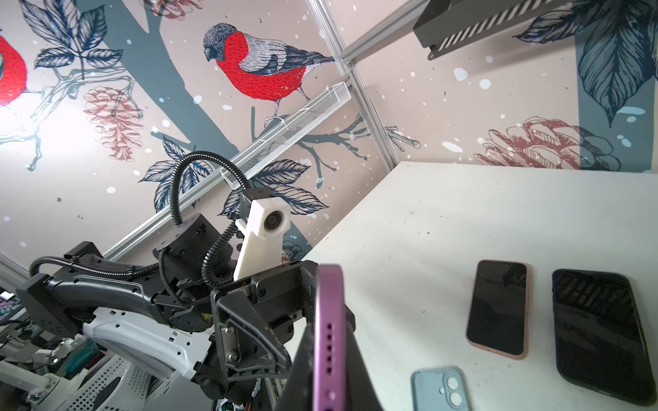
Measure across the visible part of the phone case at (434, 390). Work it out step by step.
Physical size ≈ 7.3 cm
Opposite edges: (412, 393), (464, 388)
Size in pixels = √((464 − 412)² + (393 − 388)²) = 52 px
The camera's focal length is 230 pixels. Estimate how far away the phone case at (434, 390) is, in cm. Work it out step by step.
Depth = focal length × physical size / size in pixels = 230 × 7.3 / 52 = 32.3 cm
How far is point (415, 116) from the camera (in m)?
0.741
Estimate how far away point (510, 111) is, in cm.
52.4
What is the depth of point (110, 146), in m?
0.580
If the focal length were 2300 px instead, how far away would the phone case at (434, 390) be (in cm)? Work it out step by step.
Depth = focal length × physical size / size in pixels = 2300 × 7.3 / 52 = 322.9 cm
